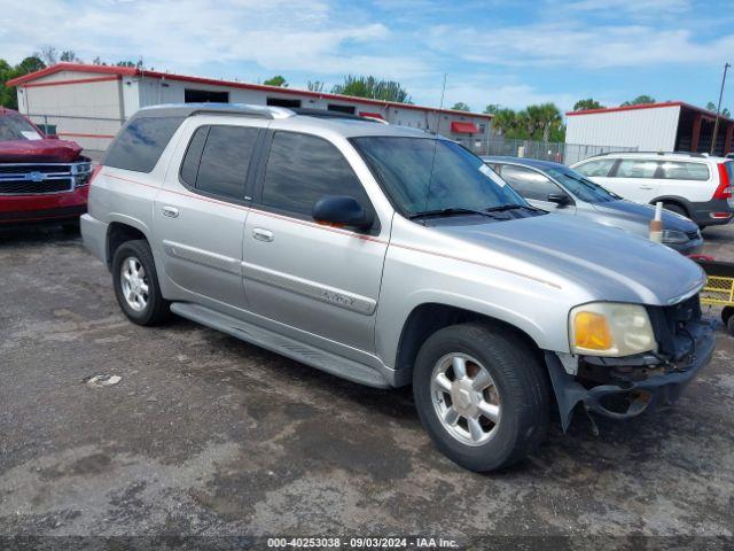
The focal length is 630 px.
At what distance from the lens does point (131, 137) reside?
18.3ft

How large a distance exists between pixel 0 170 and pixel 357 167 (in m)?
6.63

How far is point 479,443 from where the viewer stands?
10.7 ft

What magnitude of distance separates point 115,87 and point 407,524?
26494mm

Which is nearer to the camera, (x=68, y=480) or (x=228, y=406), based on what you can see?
(x=68, y=480)

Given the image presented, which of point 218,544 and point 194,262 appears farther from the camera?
point 194,262

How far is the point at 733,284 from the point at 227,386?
14.5 ft

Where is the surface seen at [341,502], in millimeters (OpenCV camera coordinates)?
(-125, 1098, 3035)

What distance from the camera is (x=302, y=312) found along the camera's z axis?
4.02m

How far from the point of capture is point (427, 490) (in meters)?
3.16

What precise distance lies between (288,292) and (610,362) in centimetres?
201

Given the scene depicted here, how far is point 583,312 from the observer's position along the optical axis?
2902mm

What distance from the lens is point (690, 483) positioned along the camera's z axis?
131 inches

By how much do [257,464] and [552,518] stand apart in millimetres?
1519

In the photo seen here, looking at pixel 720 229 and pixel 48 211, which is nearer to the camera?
pixel 48 211

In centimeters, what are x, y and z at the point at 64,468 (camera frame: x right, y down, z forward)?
(-157, 100, 325)

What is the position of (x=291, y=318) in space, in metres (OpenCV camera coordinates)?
(-0.49, 0.28, 4.12)

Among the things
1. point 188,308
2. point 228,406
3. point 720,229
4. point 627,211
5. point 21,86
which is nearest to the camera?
point 228,406

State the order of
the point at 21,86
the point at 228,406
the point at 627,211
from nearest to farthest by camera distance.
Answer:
the point at 228,406 → the point at 627,211 → the point at 21,86

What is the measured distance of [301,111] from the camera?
4578mm

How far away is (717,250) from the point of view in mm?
11125

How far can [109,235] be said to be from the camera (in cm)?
568

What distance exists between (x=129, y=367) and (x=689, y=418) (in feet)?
12.9
